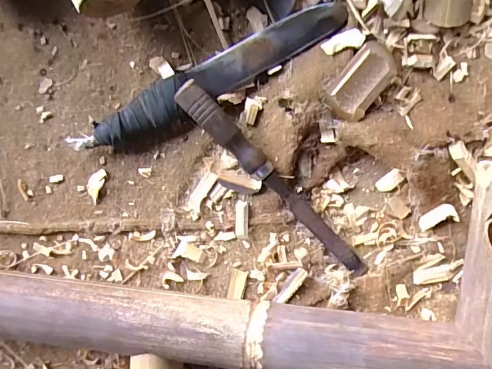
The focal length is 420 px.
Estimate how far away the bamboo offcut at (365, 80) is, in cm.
37.4
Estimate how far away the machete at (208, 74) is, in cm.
39.9
